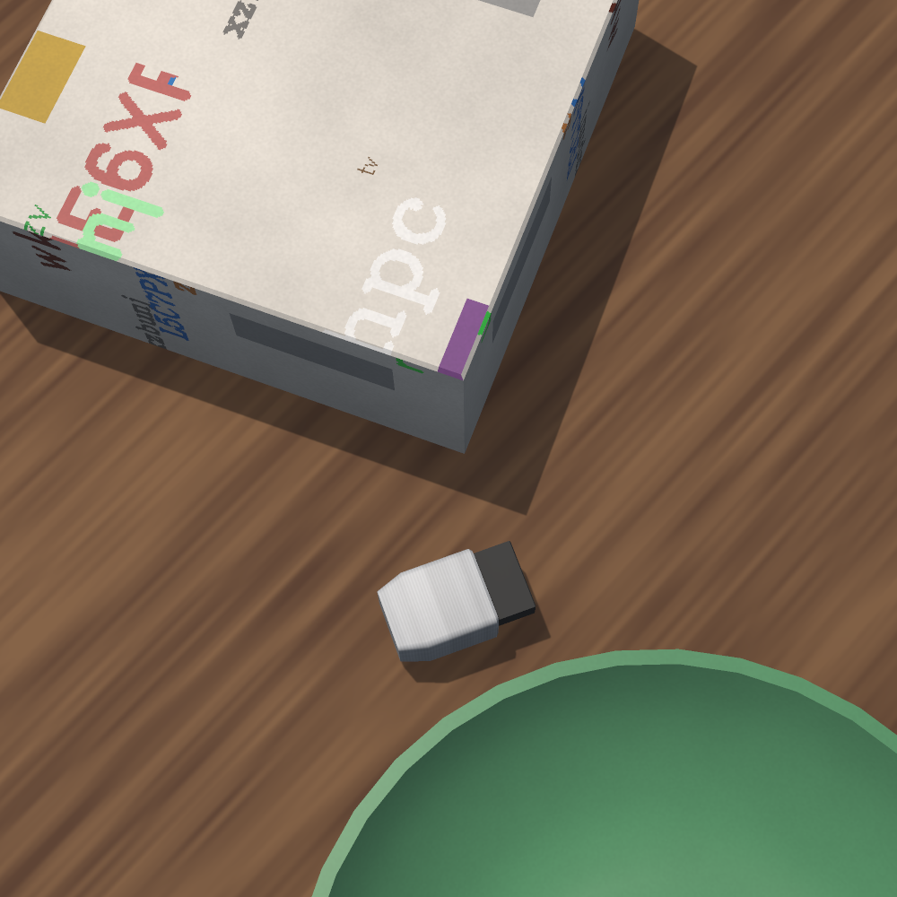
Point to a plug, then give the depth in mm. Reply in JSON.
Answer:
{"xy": [455, 602], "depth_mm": 355}

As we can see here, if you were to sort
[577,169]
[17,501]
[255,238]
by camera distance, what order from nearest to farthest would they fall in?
1. [255,238]
2. [17,501]
3. [577,169]

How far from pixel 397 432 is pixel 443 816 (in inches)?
3.54

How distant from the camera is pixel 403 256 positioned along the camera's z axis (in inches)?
13.71

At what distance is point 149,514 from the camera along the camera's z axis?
14.83 inches

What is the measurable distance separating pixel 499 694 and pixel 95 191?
13.4 centimetres

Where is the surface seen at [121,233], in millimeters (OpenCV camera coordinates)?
(-68, -45, 351)

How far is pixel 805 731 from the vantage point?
336mm

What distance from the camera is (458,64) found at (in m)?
0.364

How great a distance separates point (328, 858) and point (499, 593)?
68 millimetres

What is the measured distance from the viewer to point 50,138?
0.359 meters

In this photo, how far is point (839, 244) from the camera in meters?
0.397

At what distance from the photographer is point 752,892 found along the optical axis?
1.125ft

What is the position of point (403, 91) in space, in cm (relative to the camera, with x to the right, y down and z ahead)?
(-1.0, -7.6, 36.2)

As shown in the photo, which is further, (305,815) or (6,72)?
(6,72)

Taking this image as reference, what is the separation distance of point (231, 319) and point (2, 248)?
55 mm

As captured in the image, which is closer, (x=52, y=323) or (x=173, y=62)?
(x=173, y=62)

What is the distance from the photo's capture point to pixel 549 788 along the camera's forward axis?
0.344m
